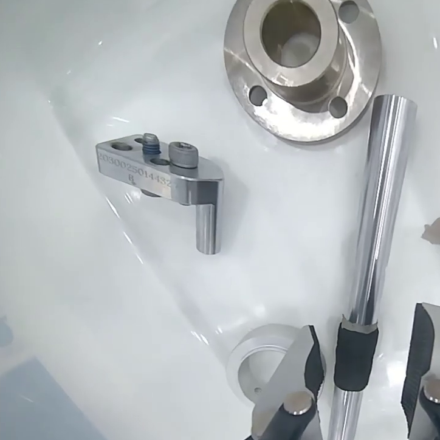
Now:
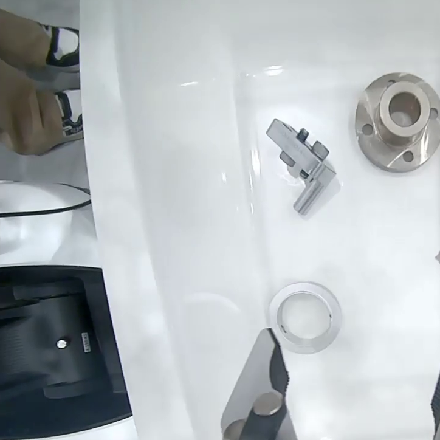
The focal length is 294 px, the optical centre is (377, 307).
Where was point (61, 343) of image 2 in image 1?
hidden
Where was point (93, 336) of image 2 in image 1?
hidden
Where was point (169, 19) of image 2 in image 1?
out of view
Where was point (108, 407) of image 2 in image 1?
hidden
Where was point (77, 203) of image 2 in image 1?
hidden
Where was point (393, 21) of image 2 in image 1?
out of view
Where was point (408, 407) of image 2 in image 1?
out of view
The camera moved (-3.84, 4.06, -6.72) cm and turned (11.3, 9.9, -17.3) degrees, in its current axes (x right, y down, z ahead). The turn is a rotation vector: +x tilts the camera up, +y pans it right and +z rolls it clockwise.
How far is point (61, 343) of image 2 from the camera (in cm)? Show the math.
Same point in image 1: hidden, so can't triangulate
Estimated depth ≈ 53.3 cm
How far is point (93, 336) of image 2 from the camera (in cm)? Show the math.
Same point in image 1: hidden, so can't triangulate
Estimated depth ≈ 56.1 cm
